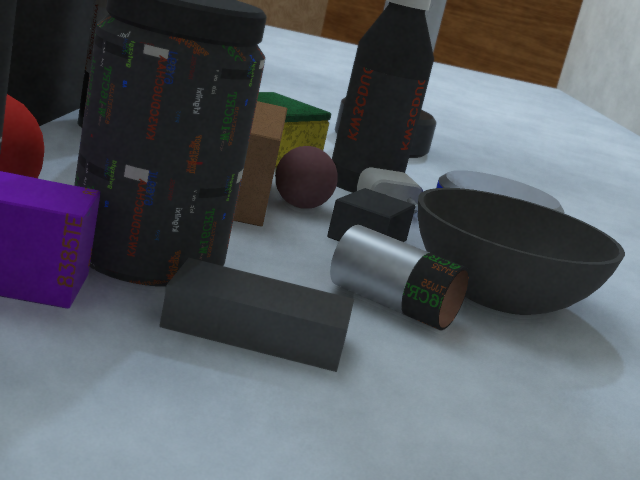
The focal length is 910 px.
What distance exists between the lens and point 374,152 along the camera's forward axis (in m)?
0.636

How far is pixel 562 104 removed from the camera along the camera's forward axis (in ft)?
4.682

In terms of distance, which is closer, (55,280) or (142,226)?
(55,280)

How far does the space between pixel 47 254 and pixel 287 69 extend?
2.643 feet

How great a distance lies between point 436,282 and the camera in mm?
426

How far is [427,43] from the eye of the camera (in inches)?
24.67

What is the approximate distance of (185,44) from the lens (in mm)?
377

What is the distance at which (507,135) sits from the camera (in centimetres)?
103.0

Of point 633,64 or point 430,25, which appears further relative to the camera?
point 633,64

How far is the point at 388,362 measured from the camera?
394mm

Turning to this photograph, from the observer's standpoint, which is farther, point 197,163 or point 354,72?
point 354,72

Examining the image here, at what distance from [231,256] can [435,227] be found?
0.350 feet

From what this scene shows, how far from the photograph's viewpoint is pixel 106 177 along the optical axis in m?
0.396

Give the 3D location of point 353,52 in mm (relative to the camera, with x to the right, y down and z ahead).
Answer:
(54, -303, 1472)

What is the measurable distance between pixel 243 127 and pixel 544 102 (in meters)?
1.075

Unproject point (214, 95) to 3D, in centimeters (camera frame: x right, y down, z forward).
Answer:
(-4.5, -6.1, 38.7)

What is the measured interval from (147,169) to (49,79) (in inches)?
10.85
